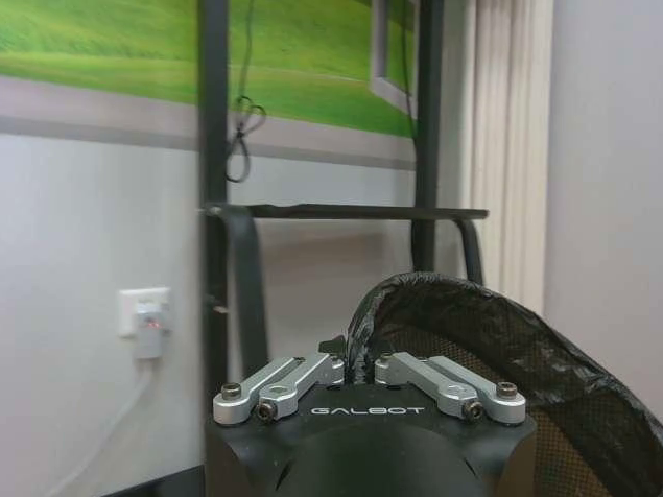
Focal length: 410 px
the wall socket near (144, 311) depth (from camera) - 737 mm
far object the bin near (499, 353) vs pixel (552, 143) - pixel (552, 143)
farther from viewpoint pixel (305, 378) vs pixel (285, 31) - pixel (285, 31)
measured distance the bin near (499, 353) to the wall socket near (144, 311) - 632 mm
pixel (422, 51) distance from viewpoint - 955 mm
